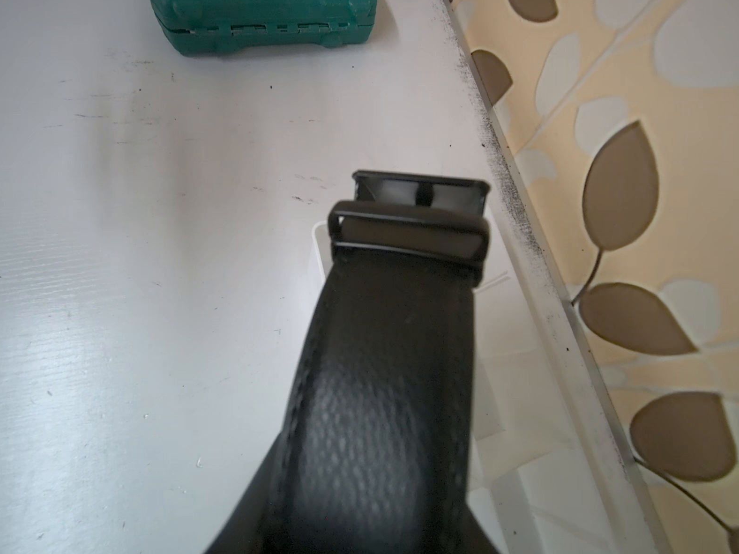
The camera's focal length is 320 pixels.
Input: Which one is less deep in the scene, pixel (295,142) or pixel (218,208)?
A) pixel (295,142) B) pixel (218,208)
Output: B)
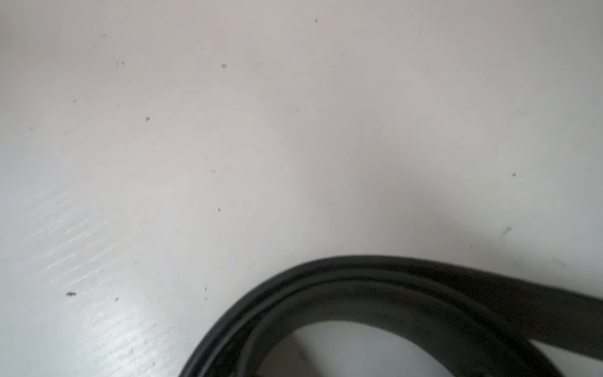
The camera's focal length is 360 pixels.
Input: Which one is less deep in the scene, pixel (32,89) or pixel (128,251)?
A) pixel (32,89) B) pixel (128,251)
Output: B)
